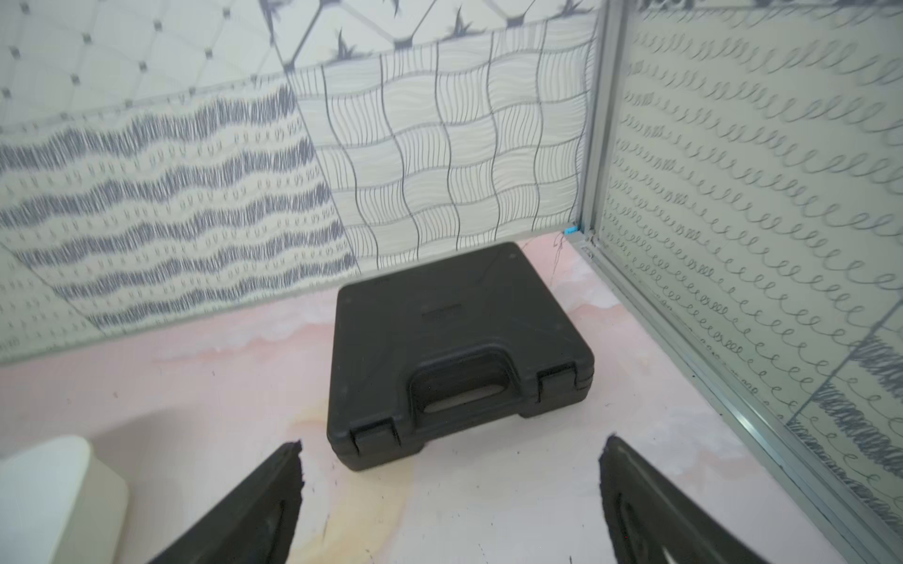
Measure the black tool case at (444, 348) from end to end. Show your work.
Real size: about 22.5 cm
Edges: (330, 385), (563, 311)
Apparent size = sqrt((563 - 330)^2 + (385 - 311)^2) = 244 px
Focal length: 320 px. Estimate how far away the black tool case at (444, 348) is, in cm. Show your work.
Depth = focal length * real size / apparent size = 320 * 22.5 / 244 = 29.5 cm
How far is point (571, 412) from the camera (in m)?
0.298
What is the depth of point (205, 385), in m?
0.383
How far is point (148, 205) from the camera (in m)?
0.411
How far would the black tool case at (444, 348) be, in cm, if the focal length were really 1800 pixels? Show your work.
Depth = focal length * real size / apparent size = 1800 * 22.5 / 244 = 166.0 cm
